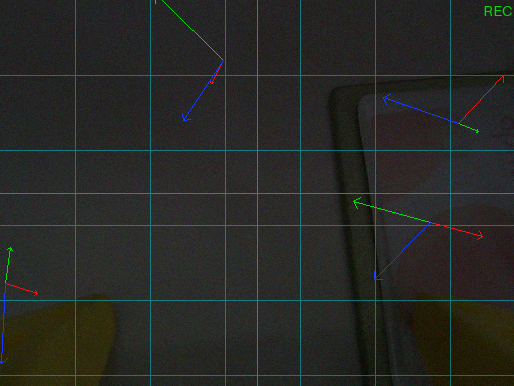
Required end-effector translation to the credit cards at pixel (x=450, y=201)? 6.3 cm to the right, 2.4 cm up, 2.5 cm forward
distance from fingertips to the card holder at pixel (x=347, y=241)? approx. 3.5 cm
